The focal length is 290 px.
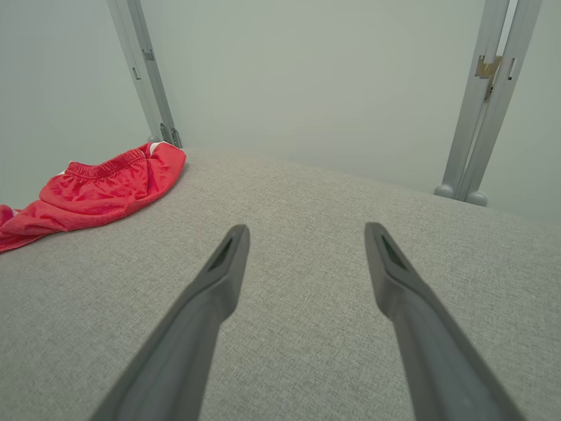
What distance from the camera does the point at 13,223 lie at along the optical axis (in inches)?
13.38

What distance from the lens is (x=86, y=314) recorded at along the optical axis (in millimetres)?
256

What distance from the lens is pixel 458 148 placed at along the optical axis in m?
0.58

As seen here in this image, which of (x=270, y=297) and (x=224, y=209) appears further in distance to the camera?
(x=224, y=209)

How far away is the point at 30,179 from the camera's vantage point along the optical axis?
0.78 m

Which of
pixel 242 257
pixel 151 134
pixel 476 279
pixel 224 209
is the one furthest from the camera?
pixel 151 134

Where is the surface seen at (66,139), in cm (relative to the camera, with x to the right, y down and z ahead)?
(-60.2, -20.1, 82.8)

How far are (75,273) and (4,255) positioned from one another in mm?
125

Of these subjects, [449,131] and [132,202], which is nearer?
[132,202]

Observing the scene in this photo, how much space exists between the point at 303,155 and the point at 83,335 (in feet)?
2.23

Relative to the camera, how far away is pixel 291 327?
0.721 ft

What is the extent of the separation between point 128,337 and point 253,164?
1.067 feet

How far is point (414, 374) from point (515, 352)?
0.19 m

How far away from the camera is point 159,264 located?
293 mm

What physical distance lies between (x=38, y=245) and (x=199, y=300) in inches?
15.06

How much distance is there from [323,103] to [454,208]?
46.4 cm

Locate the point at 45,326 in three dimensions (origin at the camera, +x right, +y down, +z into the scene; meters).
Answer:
(-0.204, 0.101, 0.253)

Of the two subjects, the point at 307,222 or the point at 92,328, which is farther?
the point at 307,222

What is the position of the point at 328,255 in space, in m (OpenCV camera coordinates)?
(0.046, 0.044, 0.277)

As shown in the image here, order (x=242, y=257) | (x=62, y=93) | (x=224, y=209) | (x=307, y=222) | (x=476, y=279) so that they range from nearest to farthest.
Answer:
(x=242, y=257) < (x=476, y=279) < (x=307, y=222) < (x=224, y=209) < (x=62, y=93)

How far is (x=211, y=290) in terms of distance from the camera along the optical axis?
0.264 feet

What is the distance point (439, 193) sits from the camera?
63.8 centimetres

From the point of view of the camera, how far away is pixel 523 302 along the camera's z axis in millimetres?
216
